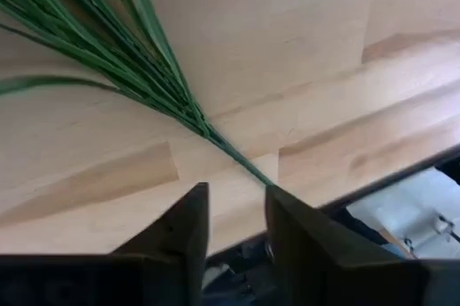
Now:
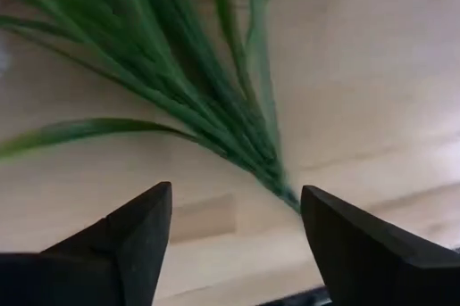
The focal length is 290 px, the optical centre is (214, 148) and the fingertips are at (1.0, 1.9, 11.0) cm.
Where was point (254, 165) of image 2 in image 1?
[172, 108]
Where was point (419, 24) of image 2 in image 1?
out of view
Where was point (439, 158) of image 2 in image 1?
[345, 93]
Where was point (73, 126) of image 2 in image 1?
[0, 83]
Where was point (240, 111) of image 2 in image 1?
[140, 54]
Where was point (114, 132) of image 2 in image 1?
[36, 86]
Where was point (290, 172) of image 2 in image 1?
[209, 116]
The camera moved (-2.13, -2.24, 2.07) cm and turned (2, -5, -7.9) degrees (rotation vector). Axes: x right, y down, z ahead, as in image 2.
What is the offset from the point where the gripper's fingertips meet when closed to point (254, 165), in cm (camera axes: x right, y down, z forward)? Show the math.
Same point in image 1: (172, 108)
Lens distortion: small
Without the rotation = (172, 108) rotated by (-2, 5, 7.9) degrees = (203, 115)
Parallax in x = 203 − 254 = -51 px
Pixels from centre = 203 − 214 = -11 px
Depth = (focal length × move right − pixels from centre × move ahead) ÷ parallax = (290 × (-2.13) − (-11) × 2.07) ÷ (-51) = (-617.7 − (-22.77)) ÷ (-51) = -594.93 ÷ (-51) = 11.7 cm
Right of the camera = (x − centre x) × depth ÷ focal length = (254 − 214) × 11.7 ÷ 290 = 1.6 cm
Down from the camera = (y − centre y) × depth ÷ focal length = (165 − 148) × 11.7 ÷ 290 = 0.7 cm
From the fingertips = (right, down, depth) − fingertips = (1.6, 0.7, 11.7) − (1.0, 1.9, 11.0) = (0.6, -1.2, 0.7) cm
Between the fingers? maybe
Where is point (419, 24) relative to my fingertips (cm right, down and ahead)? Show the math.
Same point in image 1: out of view, so can't triangulate
Estimated depth ≈ 10.4 cm
Right of the camera ≈ 7.5 cm
Down from the camera ≈ -4.5 cm
From the fingertips = (right, down, depth) − fingertips = (7.5, -4.5, 10.4) − (1.0, 1.9, 11.0) = (6.5, -6.4, -0.6) cm
Between the fingers? no
